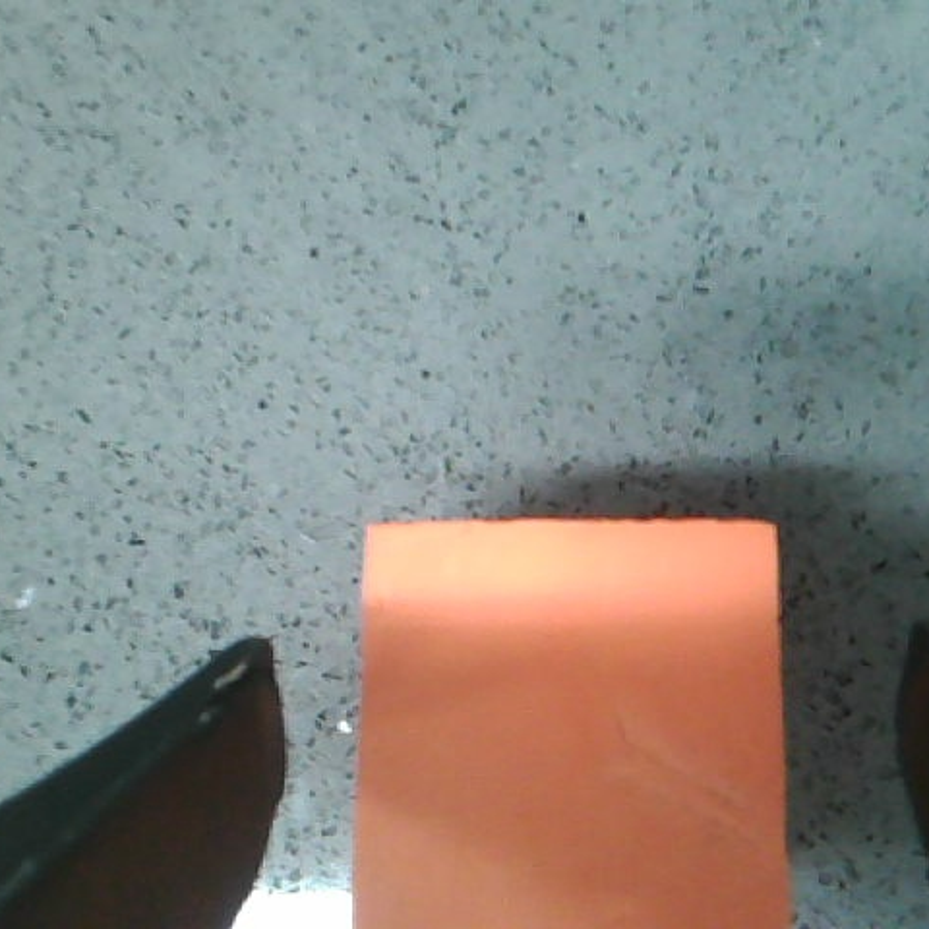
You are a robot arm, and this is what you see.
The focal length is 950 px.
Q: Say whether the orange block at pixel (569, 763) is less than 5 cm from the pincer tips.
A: yes
